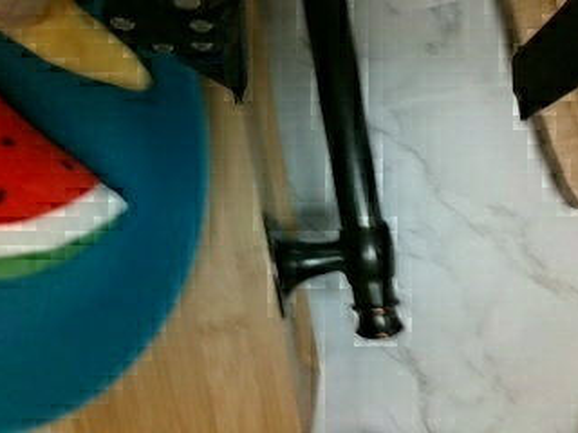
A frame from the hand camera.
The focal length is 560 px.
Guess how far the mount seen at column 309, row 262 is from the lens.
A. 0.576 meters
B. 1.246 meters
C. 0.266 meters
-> C
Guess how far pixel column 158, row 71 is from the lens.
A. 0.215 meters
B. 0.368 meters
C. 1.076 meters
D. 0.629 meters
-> A
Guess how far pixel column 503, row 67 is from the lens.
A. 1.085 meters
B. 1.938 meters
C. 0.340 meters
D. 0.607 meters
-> C
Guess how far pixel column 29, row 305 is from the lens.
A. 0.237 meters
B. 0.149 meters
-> A
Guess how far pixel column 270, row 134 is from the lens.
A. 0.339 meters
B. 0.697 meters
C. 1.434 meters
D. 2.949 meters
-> A
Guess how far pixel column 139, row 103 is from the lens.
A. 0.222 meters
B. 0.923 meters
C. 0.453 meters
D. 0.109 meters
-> A
